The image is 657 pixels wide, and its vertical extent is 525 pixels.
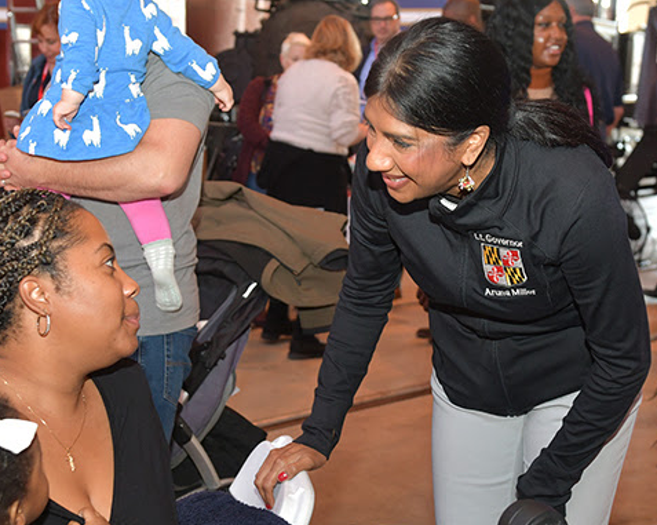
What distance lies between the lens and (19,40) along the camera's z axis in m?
12.1

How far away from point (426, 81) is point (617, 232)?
0.40 meters

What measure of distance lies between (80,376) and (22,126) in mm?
897

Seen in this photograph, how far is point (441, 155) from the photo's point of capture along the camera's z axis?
66.4 inches

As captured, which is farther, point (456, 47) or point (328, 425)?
point (328, 425)

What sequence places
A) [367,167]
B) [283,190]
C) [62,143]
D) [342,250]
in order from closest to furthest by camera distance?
[367,167] < [62,143] < [342,250] < [283,190]

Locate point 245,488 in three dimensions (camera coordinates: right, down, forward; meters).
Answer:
(-0.15, 0.42, 1.98)

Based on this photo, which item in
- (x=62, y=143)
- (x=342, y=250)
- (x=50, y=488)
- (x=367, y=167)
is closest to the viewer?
(x=50, y=488)

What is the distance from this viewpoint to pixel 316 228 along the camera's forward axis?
339 centimetres

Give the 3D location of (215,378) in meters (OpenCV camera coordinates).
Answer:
(-0.35, 0.35, 3.31)

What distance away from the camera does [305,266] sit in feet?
10.7

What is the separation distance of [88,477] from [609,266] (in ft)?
2.87

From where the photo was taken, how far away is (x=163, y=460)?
1.73m

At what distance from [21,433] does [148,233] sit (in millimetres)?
932

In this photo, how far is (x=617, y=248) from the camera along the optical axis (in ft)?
5.75

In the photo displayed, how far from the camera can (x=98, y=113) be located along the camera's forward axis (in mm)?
2226

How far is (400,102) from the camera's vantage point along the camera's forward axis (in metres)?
1.66

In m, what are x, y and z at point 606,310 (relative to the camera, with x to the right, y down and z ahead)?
(0.45, 0.08, 1.78)

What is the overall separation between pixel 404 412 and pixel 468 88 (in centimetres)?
332

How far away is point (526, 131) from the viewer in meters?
1.80

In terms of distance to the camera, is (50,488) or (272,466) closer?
(50,488)

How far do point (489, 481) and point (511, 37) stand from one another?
1938 millimetres

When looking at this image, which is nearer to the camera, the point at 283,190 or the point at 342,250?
the point at 342,250
